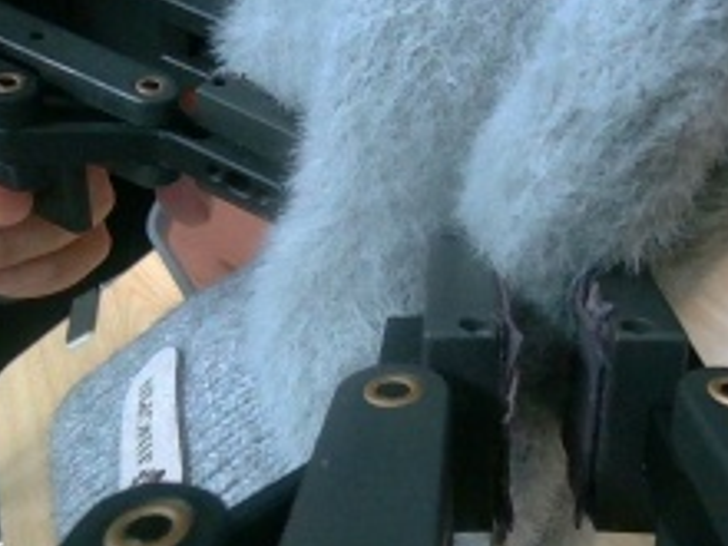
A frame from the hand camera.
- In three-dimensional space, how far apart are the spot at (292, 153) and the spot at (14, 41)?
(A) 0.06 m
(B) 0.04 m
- A
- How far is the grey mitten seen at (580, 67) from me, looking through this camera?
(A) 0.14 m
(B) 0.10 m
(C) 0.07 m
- B
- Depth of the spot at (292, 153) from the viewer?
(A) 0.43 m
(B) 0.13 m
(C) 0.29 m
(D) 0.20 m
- B
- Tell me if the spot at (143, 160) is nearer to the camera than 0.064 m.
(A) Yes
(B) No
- B
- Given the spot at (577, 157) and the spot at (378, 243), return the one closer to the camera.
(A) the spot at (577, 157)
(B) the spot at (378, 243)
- A
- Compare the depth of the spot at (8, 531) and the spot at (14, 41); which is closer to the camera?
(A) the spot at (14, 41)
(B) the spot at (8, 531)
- A
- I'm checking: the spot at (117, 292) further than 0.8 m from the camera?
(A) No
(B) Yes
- A
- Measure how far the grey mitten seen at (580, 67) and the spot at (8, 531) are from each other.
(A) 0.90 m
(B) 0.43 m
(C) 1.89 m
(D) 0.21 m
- B
